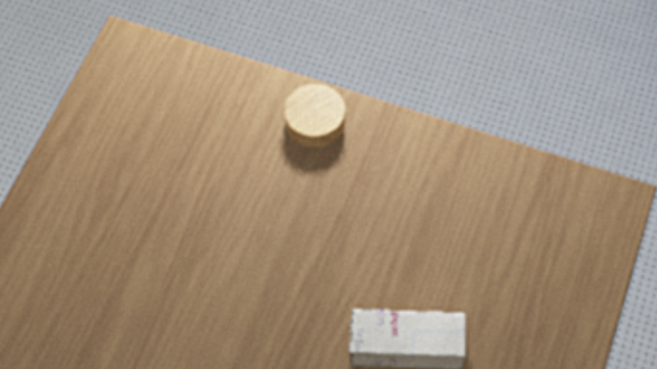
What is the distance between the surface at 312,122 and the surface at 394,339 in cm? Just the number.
22.6
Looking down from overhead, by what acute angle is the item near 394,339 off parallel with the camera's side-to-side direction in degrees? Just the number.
3
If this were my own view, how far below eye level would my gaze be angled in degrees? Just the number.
62
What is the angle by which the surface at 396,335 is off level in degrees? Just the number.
0
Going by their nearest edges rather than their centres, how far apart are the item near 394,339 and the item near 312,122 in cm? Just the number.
17.6
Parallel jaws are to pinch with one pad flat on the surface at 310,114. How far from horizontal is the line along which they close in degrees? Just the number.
90
